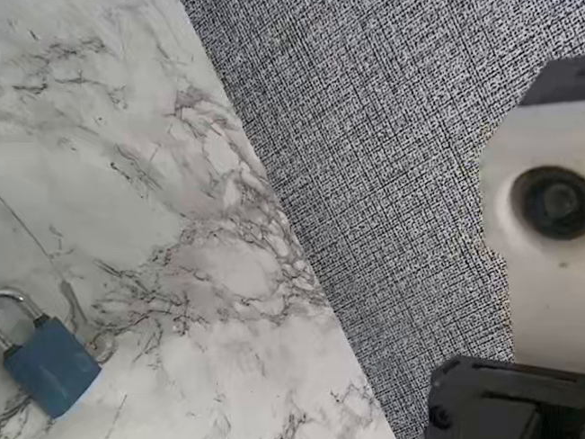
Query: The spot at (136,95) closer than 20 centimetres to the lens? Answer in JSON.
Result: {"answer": false}
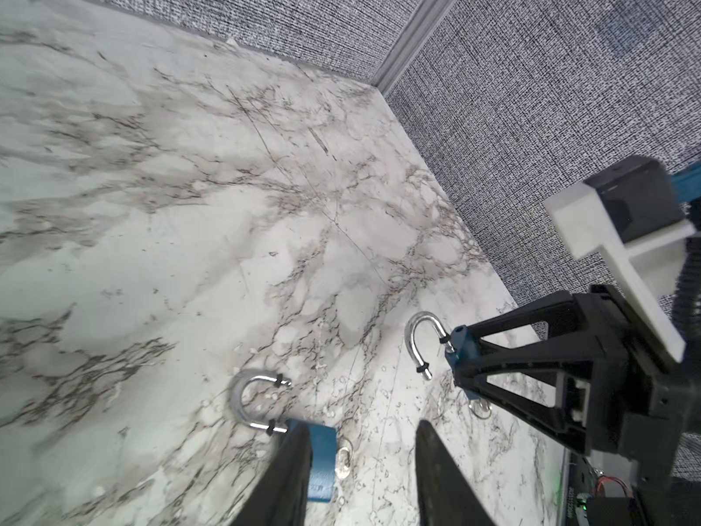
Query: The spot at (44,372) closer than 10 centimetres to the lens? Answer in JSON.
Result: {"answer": false}
